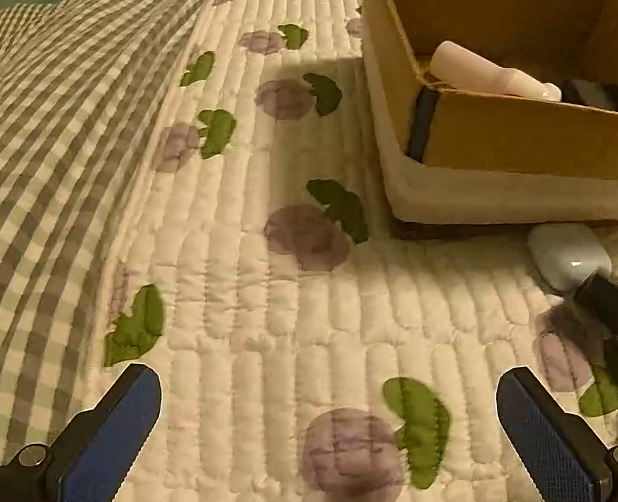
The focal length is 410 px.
Operator: Could you estimate how far the surface at [198, 485] is from the camera, in cm?
Robot: 14.9
Operator: From the camera, how far is the surface at [296, 485], in cm?
Robot: 14.8
Operator: Camera-to-surface at [483, 498] range, in cm?
Robot: 13.9
